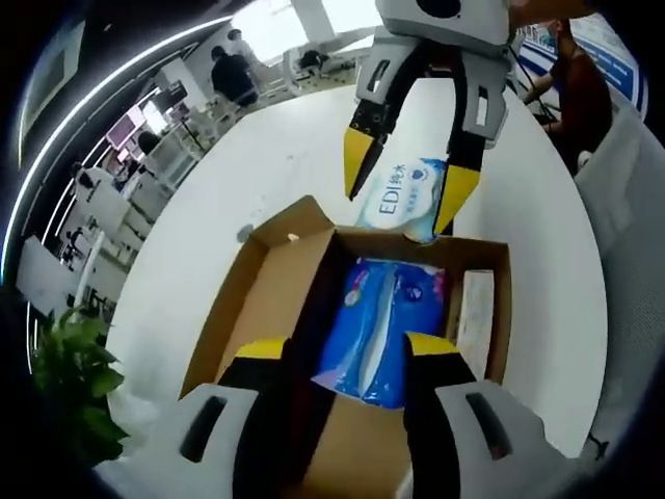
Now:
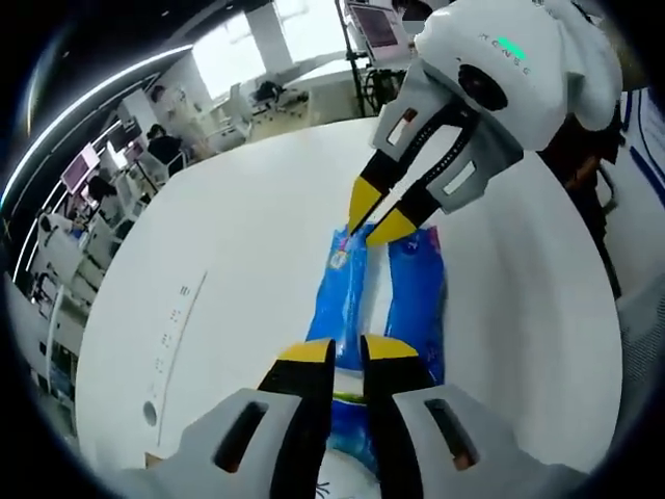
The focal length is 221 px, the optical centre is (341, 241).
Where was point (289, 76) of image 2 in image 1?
[332, 46]
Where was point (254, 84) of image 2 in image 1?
[297, 52]
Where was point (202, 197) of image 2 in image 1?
[289, 119]
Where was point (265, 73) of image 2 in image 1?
[308, 43]
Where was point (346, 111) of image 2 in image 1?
hidden
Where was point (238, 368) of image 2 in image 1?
[339, 176]
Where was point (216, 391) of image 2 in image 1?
[321, 190]
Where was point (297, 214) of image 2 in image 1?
hidden
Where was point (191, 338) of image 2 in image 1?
[300, 174]
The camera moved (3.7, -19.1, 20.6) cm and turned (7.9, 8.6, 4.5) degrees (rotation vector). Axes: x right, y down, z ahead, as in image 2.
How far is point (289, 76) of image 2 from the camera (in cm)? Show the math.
In image 1: (332, 46)
Lens distortion: too large to triangulate
Depth ≈ 343.2 cm
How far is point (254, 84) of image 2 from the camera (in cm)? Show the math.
In image 1: (297, 52)
Lens distortion: too large to triangulate
Depth ≈ 329.2 cm
